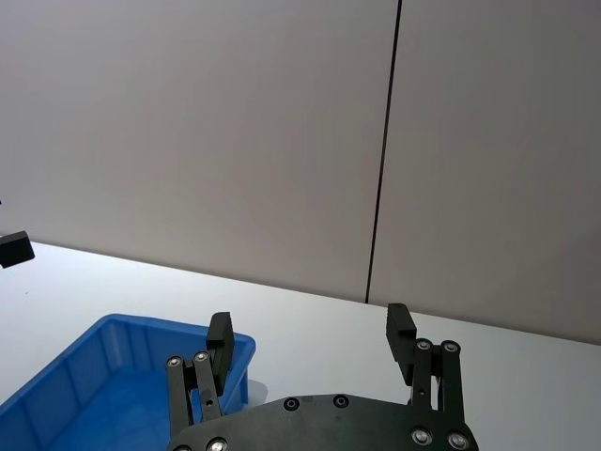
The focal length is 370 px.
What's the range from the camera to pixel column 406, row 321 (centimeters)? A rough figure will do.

I'd estimate 16 cm.

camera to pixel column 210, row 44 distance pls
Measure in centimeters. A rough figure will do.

50 cm, roughly.

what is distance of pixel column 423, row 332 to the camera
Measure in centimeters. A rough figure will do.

50 cm from the camera.

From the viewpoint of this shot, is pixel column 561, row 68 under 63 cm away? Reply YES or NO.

YES

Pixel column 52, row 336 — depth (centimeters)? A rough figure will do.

Close to 48 cm.

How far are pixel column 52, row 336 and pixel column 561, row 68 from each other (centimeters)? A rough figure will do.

About 69 cm, straight-line.

